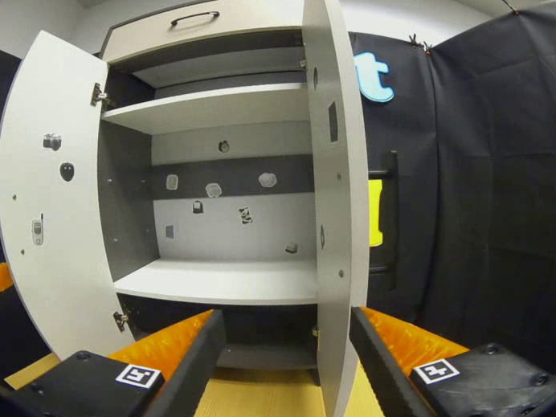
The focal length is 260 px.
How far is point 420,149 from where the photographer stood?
909 mm

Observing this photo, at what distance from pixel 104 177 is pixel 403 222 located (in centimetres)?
99.9

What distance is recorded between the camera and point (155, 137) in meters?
0.71

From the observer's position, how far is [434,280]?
94.7 cm

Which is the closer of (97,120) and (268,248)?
(97,120)

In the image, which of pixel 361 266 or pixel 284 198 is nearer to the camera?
pixel 361 266

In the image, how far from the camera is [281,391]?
453mm

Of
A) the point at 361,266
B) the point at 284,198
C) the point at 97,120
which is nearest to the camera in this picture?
the point at 361,266

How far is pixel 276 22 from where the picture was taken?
1.322ft

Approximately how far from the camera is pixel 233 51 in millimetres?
509

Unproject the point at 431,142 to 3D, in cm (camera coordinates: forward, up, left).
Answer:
(91.9, 31.2, -65.5)

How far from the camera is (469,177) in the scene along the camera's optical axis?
0.79 metres

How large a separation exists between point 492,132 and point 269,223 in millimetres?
889

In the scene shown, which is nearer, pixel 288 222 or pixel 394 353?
pixel 394 353

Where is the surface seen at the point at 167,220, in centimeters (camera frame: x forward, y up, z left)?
(73.3, -4.4, 33.7)

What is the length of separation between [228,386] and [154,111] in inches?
29.78

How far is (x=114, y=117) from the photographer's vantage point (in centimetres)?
49.0

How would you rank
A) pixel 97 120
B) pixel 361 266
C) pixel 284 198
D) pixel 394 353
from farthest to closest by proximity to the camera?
pixel 284 198
pixel 97 120
pixel 361 266
pixel 394 353

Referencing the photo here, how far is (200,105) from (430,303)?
1224 millimetres

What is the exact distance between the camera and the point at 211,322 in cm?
13.1

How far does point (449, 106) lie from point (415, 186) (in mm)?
451

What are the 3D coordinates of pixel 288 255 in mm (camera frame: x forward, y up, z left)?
(719, -151, -30)

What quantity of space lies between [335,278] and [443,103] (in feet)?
3.63
